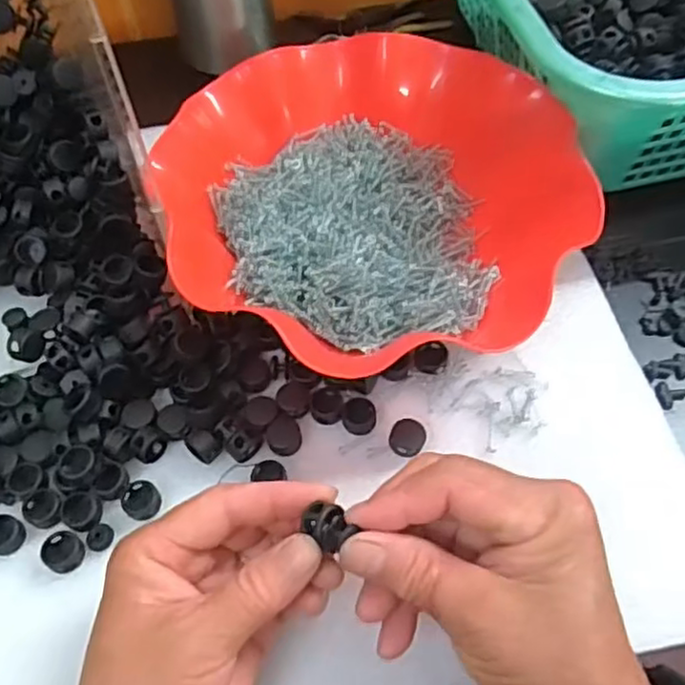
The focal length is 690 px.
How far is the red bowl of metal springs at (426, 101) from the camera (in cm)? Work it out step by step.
Edges: (149, 193), (603, 193)
Physical size ≈ 24.7 cm
Size in pixels = 603 − 149 = 454 px
Depth = focal length × physical size / size in pixels = 690 × 24.7 / 454 = 37.5 cm
